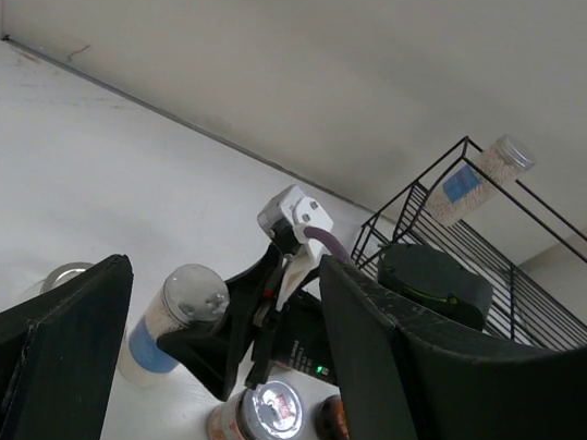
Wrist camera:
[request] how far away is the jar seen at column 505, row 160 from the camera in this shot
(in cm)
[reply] The jar seen at column 505, row 160 sits about 56.5 cm away.
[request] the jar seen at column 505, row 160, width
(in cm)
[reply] It measures about 5.6 cm.
